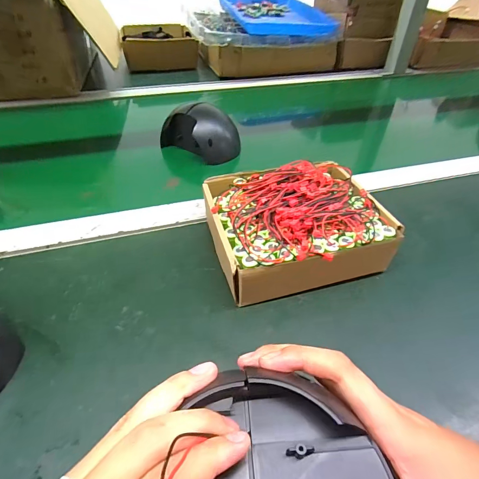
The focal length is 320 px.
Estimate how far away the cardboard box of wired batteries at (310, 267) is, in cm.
33.1
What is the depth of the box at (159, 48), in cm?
86.6
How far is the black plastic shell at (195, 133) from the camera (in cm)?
50.2
